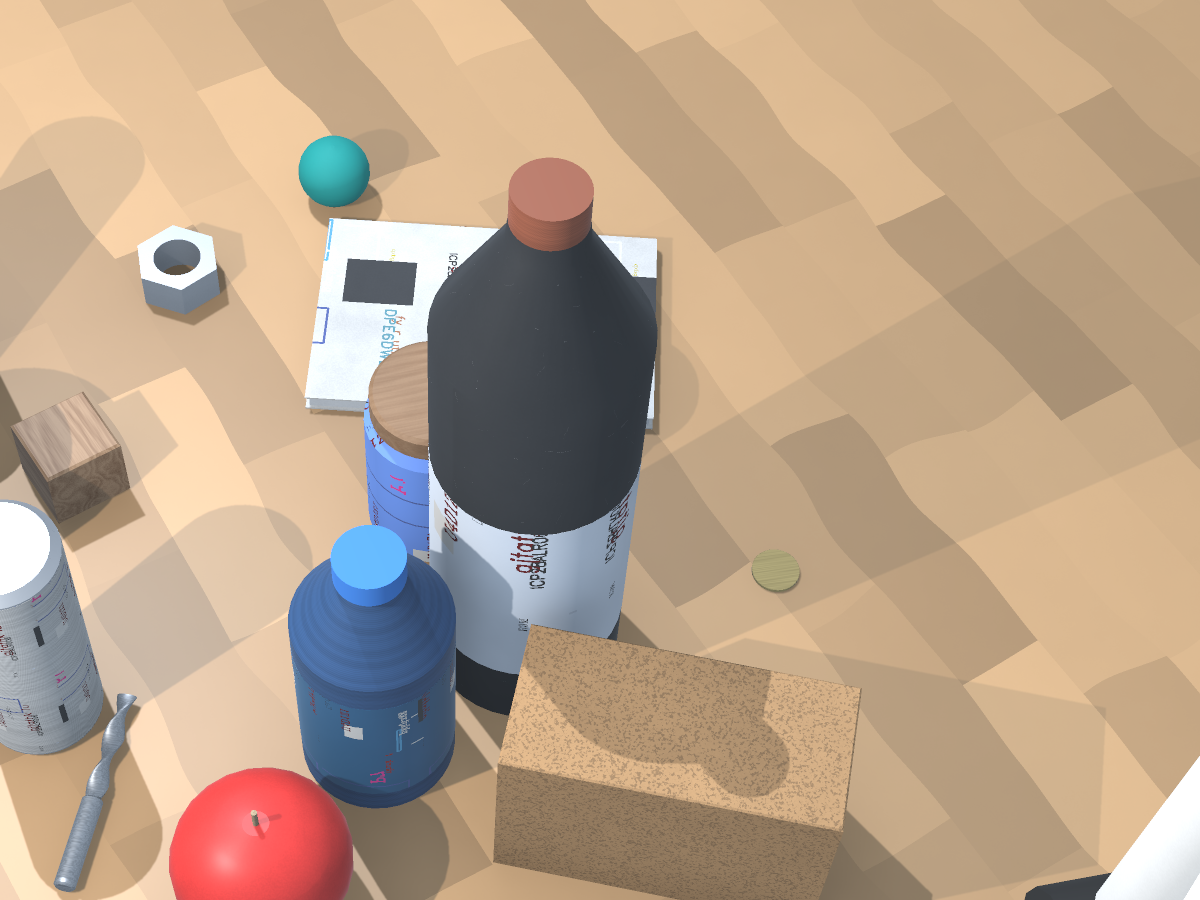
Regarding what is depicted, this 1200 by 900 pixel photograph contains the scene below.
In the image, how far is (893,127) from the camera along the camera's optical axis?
1.187 metres

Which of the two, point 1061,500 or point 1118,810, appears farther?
point 1061,500

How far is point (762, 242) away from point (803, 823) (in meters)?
0.401

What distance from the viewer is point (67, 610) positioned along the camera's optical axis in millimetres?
861

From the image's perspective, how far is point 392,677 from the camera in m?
0.836

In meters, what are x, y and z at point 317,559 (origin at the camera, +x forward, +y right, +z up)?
(0.998, -0.136, -0.053)

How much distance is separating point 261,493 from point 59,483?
3.85 inches

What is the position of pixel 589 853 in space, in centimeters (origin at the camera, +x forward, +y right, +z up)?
(88.7, -0.4, -17.3)

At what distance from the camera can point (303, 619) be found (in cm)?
84.4

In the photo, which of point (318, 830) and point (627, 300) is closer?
point (627, 300)

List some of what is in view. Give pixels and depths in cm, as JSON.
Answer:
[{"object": "coin", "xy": [775, 570], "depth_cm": 100.8}, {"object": "ball", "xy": [334, 171], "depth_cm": 109.7}]

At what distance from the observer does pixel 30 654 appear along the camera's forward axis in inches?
33.75

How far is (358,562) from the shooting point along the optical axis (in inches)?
32.12

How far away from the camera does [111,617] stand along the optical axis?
973 mm

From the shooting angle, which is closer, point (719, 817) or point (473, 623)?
point (719, 817)

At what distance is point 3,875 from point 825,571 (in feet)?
1.329

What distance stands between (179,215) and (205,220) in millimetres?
14

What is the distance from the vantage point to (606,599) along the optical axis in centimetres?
90.1
